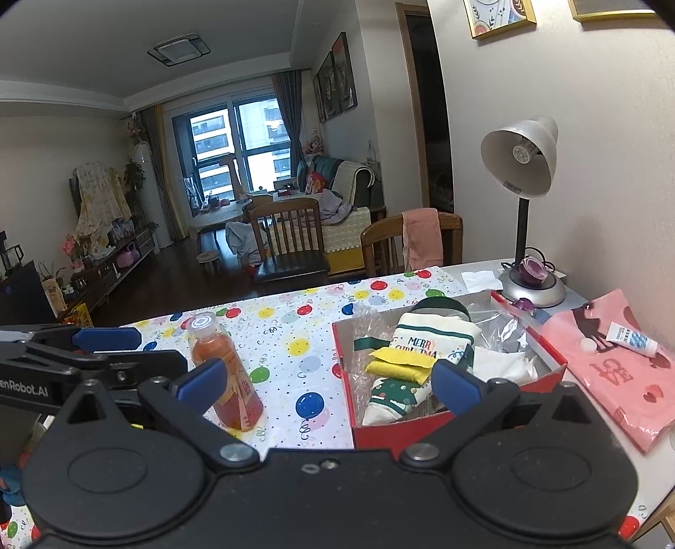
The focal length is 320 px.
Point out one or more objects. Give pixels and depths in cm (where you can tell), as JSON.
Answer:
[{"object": "folded yellow cloth", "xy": [399, 364], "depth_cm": 34.6}, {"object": "red box", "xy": [422, 427], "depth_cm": 28.2}, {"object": "pink bag", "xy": [612, 372]}, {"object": "orange drink bottle", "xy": [226, 376]}, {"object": "white cloth", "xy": [502, 364], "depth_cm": 32.8}, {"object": "desk lamp", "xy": [521, 169], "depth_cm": 45.3}]

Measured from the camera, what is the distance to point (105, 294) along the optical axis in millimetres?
2579

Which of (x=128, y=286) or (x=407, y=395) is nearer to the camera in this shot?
(x=407, y=395)

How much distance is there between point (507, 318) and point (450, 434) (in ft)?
1.36

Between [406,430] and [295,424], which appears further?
[295,424]

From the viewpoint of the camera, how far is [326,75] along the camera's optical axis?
2.89 m

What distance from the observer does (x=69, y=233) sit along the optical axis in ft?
7.90

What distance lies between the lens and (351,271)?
2.19 metres

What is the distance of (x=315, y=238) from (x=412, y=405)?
174.6 cm

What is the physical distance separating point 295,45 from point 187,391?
12.089 ft

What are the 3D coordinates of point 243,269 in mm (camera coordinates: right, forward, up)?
(-927, 3009, 58)

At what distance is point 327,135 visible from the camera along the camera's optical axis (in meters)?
3.79

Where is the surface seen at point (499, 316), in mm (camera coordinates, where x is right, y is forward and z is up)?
(238, 418, -59)

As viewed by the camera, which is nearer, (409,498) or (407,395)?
(409,498)

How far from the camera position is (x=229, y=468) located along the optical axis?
0.172ft

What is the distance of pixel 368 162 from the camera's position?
2.34 m

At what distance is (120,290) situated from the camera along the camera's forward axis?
9.903 feet

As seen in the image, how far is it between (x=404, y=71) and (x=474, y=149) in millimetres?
1264
